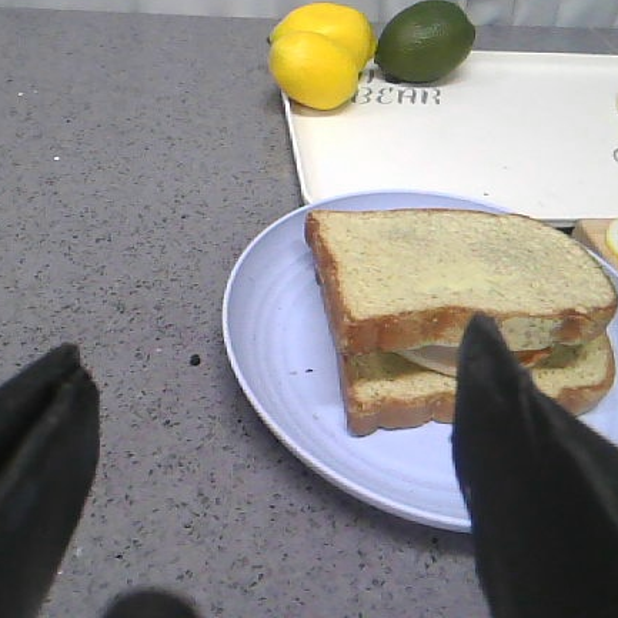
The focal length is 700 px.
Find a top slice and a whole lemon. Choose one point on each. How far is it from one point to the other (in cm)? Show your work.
Top slice: at (406, 274), depth ≈ 33.4 cm
Whole lemon: at (313, 69), depth ≈ 53.7 cm
Gap across the image ≈ 15.3 cm
Depth gap = 53.7 − 33.4 = 20.3 cm
Distance = √(gap across the image² + depth gap²) = √(15.3² + 20.3²) = 25.4 cm
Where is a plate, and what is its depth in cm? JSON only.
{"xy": [398, 471], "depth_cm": 31.5}
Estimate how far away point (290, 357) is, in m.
0.358
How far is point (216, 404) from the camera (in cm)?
33.8
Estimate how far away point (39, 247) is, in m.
0.419
